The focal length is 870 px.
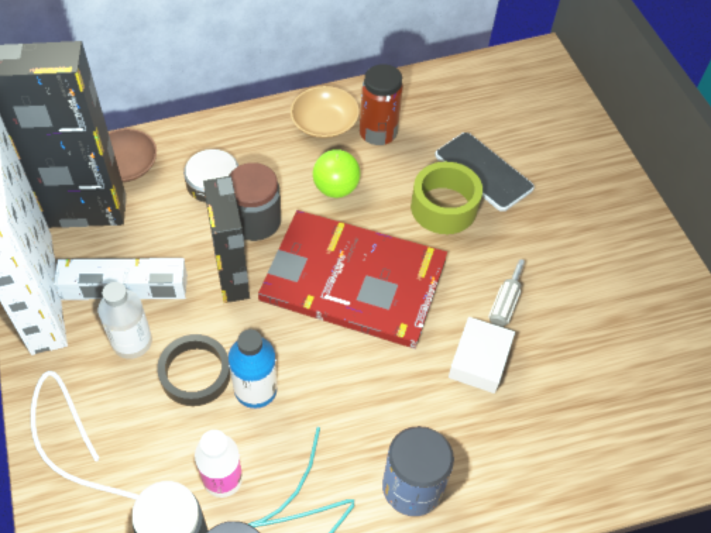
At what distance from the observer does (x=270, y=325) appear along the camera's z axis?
3.969 ft

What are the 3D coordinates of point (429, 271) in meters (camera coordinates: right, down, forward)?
(0.103, 0.007, 1.247)

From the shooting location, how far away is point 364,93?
1.322 meters

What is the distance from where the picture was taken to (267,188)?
48.19 inches

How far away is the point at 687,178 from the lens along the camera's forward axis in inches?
50.71

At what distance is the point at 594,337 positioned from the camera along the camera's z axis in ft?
4.007

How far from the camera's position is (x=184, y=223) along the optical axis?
51.26 inches

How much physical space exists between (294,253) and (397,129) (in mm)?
282

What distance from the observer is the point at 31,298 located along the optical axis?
1.062 meters

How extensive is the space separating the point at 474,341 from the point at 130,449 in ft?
1.548

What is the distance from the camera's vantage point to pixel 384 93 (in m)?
1.305

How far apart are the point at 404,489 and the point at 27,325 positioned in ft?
1.731

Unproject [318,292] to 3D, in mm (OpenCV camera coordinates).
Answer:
(-52, 36, 1220)

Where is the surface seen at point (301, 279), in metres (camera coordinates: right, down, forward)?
(-0.077, 0.019, 1.230)

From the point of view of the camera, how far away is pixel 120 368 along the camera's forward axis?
3.808 feet
